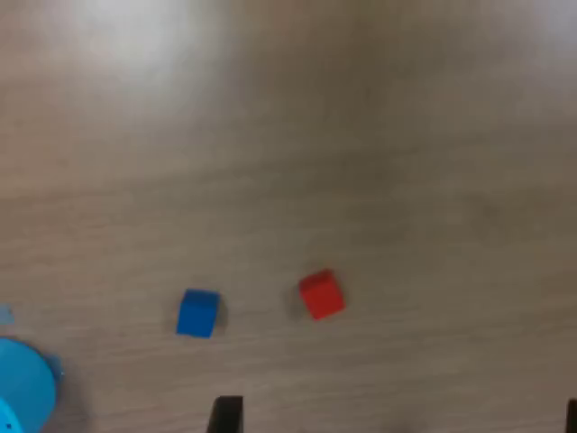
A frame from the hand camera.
Operator: Determine the physical width of the blue cube. In cm, please. Number only.
Robot: 2.6
Operator: Estimate depth: the blue cube. In cm, please. Number only.
Robot: 39.5
